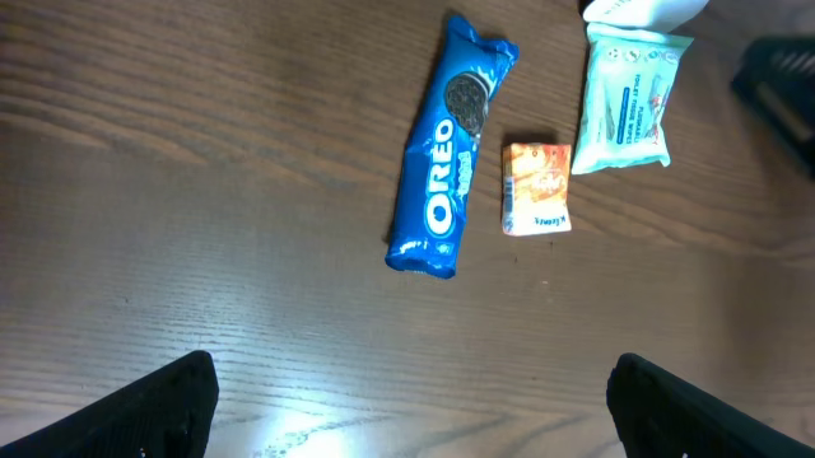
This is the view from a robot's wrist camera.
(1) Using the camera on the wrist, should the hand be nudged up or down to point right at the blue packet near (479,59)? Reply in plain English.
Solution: Move the hand up.
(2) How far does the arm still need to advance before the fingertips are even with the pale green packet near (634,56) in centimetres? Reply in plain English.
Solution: 31.4 cm ahead.
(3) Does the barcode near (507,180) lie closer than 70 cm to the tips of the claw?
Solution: Yes
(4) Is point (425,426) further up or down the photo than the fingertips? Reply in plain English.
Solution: Point (425,426) is further down in the photo.
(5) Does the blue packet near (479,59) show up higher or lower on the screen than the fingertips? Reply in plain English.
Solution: The blue packet near (479,59) is higher in the image.
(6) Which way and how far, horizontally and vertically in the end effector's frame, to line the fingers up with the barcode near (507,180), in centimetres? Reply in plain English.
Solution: Aligning the claw with the barcode near (507,180) in the tool frame takes 7.9 cm to the right and 4.0 cm down.
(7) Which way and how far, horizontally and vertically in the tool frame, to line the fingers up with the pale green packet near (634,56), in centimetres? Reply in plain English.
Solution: Move the gripper 19.3 cm to the right and 5.1 cm up.
